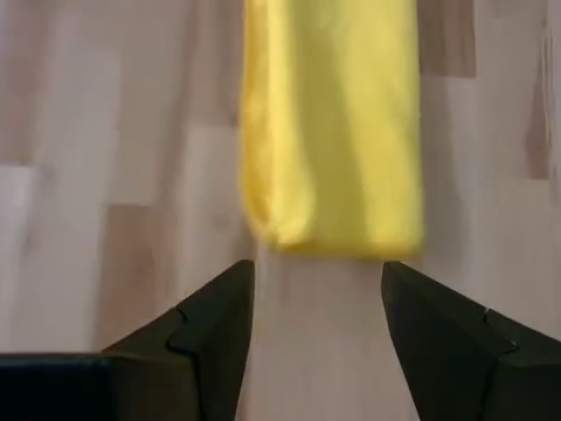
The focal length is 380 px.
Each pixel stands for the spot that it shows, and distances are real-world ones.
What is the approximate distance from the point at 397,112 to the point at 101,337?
0.650ft

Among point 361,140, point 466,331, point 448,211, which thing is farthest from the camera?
point 448,211

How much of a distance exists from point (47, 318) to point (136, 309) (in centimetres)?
4.7

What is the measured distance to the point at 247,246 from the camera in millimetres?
213

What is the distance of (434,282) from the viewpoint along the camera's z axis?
0.089 metres

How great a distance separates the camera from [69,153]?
21.9cm

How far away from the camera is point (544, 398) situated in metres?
0.048

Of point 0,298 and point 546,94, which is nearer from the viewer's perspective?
point 0,298

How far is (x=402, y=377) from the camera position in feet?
0.667

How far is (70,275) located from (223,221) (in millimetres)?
88

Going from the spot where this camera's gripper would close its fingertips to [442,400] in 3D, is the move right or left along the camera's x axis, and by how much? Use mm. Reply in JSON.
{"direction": "right", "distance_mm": 19}

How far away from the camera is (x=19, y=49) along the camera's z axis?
229 millimetres

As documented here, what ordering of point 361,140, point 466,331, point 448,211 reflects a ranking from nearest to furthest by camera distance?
point 466,331 → point 361,140 → point 448,211

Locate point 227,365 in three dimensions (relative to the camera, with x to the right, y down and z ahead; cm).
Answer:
(-1.1, 3.1, 7.6)

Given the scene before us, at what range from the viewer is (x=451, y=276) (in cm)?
21.2

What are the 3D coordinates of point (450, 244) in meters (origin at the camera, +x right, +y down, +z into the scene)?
(0.098, 0.020, 0.215)

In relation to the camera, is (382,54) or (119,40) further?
(119,40)

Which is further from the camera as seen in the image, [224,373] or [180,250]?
[180,250]

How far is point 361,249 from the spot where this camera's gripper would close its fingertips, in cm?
8.6

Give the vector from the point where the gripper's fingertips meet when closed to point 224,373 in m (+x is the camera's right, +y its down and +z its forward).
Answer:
(-0.024, 0.012, -0.035)

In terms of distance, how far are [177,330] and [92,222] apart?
17.3cm

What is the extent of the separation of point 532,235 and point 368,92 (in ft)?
0.421

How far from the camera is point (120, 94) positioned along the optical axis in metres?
0.226

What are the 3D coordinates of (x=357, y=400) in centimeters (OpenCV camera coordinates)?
(4.1, 10.2, 20.1)

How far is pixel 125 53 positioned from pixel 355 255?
180 mm

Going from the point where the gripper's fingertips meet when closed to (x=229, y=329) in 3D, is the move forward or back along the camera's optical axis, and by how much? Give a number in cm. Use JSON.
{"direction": "back", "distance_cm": 3.3}

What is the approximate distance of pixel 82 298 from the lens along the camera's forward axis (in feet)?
0.679
